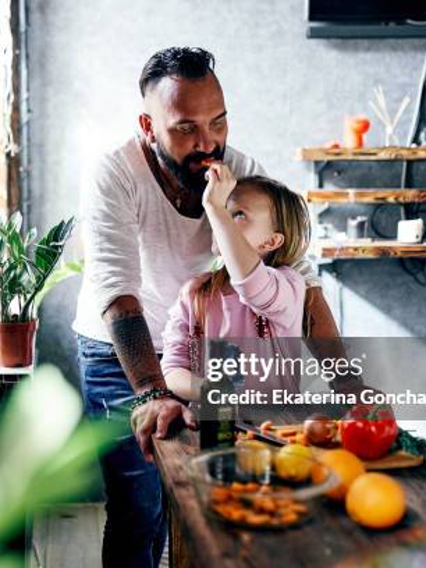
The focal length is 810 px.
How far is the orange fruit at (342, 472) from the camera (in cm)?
118.1
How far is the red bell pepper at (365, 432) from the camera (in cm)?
135.8
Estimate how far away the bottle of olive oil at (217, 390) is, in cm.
139.0
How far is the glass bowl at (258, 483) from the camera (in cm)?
115.8
